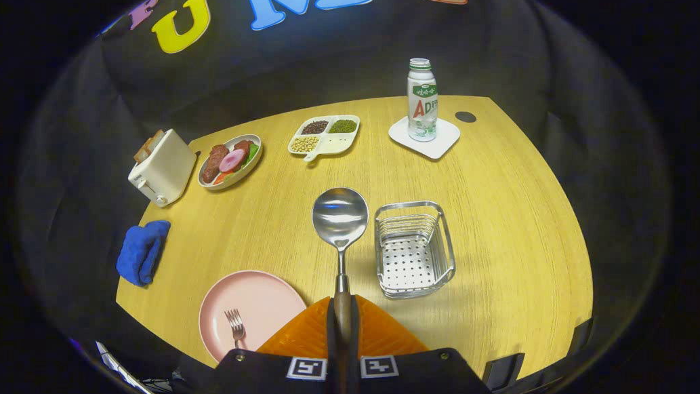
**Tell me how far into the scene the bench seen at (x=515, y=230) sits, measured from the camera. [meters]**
0.284 m

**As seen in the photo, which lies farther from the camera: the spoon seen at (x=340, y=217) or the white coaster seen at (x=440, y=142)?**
the white coaster

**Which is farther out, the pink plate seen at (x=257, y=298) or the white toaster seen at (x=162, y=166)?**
the white toaster

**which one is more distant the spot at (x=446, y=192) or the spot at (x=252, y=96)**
the spot at (x=252, y=96)

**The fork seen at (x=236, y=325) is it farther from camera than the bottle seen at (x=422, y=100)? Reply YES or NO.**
NO

